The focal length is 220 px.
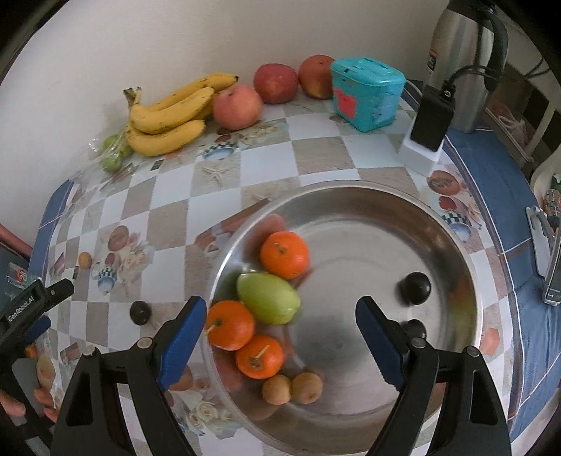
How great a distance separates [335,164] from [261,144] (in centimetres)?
10.1

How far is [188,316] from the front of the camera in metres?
0.090

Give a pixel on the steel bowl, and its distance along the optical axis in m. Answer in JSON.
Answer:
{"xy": [452, 242], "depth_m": 0.143}

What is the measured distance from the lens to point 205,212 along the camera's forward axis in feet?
0.769

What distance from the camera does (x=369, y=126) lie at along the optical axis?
239 mm

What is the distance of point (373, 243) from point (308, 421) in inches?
6.72

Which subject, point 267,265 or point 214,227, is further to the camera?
point 214,227

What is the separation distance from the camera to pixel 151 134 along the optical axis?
0.286 meters

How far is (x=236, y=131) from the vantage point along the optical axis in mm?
288

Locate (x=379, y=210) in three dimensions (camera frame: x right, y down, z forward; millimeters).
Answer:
(94, -29, 184)

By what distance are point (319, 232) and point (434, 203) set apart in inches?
5.53

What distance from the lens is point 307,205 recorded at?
0.190m

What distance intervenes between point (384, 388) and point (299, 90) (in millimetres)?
443

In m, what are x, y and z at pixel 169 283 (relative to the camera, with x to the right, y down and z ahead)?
(-0.119, 0.046, 0.209)

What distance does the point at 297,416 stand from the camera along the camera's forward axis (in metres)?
0.135

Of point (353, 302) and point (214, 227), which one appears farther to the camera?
point (214, 227)

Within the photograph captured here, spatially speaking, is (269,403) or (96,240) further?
(96,240)

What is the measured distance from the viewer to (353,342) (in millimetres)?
159

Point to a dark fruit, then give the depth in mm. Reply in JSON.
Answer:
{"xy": [140, 312], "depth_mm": 183}
